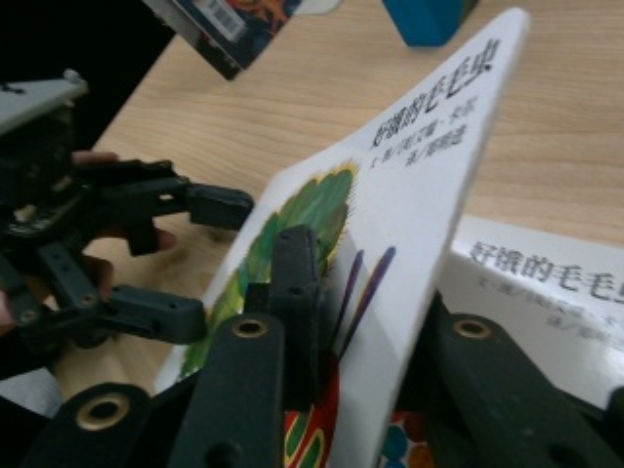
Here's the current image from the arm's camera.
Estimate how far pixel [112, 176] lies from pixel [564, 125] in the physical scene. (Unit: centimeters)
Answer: 23.6
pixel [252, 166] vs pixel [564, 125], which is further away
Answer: pixel [252, 166]
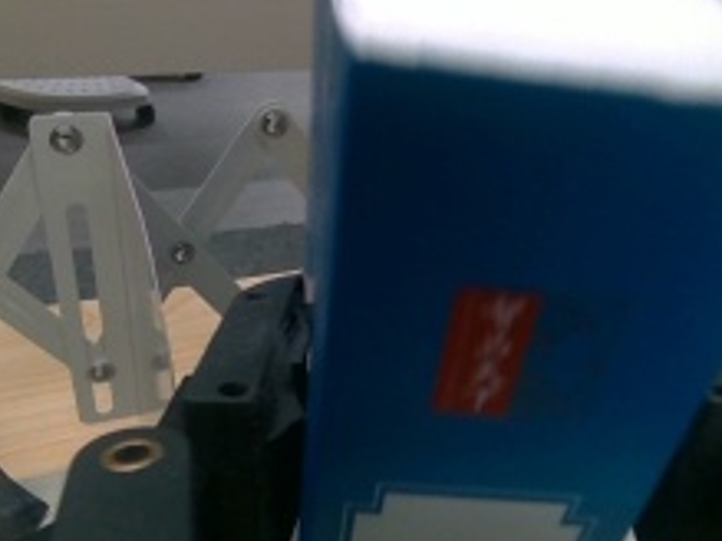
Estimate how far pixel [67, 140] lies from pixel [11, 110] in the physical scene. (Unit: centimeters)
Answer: 186.2
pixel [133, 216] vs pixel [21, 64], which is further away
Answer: pixel [21, 64]
